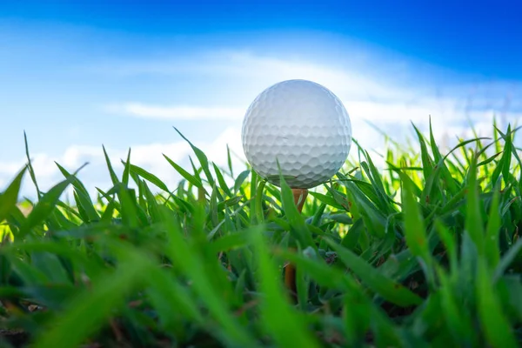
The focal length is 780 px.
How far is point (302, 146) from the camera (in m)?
0.328
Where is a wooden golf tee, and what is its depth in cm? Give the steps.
Location: (290, 266)
Edges: (294, 300), (300, 189)
Span in pixels = √((300 − 294)² + (300 − 189)²) = 111 px
True span ≈ 3.6 cm
Distance = focal length × true span ÷ span in pixels = 780 × 3.6 ÷ 111 = 25.3 cm
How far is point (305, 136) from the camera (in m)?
0.327
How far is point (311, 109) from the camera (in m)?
0.328
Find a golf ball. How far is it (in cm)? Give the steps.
Location: (297, 134)
Edges: (243, 121), (351, 145)
Span in pixels = √((351 − 243)² + (145 − 121)²) = 111 px
True span ≈ 4.7 cm
Distance = focal length × true span ÷ span in pixels = 780 × 4.7 ÷ 111 = 33.0 cm
